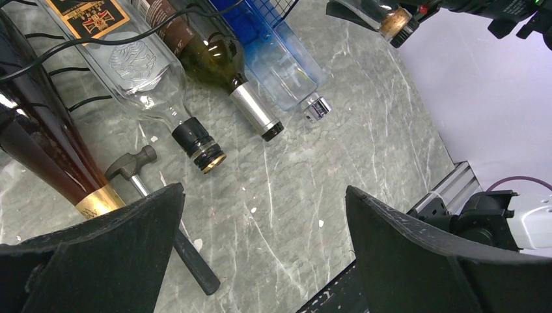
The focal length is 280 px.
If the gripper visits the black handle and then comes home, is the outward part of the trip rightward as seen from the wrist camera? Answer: No
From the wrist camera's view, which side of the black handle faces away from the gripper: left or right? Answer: Left
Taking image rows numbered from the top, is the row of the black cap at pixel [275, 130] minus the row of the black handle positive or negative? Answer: Negative
